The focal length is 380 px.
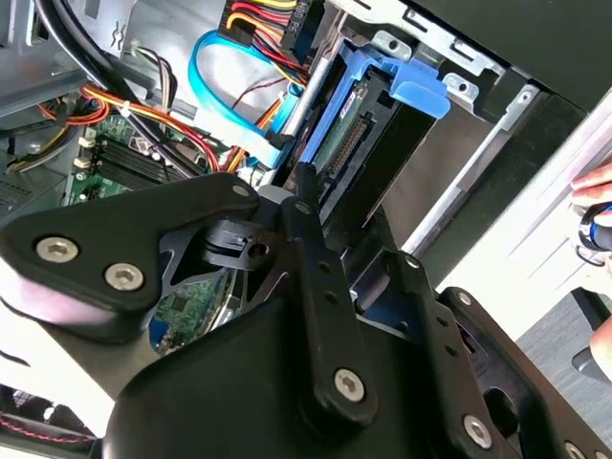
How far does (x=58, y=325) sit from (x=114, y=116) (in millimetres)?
298

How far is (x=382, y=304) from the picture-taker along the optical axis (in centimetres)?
11.7

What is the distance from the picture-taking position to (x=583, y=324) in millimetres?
1558

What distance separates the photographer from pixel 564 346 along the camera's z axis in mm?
1626

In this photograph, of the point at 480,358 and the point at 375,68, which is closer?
the point at 480,358

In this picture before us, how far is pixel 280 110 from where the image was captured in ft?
0.79

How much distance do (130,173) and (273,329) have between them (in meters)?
0.30

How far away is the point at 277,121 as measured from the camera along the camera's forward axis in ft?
0.79

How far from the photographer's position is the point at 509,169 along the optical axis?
164 millimetres

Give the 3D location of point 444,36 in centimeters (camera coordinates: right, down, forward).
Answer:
(5.3, -7.3, 14.3)

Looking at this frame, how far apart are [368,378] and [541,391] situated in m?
0.05

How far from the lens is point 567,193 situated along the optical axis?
1.181ft

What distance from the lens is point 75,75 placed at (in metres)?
0.27

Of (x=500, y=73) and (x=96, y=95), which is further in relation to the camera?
(x=96, y=95)

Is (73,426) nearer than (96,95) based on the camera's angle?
No

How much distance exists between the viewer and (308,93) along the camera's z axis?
0.18 metres

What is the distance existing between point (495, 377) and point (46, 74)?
0.29 meters

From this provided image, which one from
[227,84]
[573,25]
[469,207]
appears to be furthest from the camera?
[227,84]

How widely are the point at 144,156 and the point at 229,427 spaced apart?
0.31 metres

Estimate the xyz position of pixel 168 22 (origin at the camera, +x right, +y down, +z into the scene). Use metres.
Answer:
(-0.106, -0.160, 0.292)

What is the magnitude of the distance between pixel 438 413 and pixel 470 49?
5.25 inches

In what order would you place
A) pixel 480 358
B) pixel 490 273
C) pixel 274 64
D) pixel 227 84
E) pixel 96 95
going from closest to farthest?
pixel 480 358
pixel 274 64
pixel 96 95
pixel 227 84
pixel 490 273

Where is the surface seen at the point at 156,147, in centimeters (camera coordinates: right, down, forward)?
(-10.3, -5.5, 26.1)
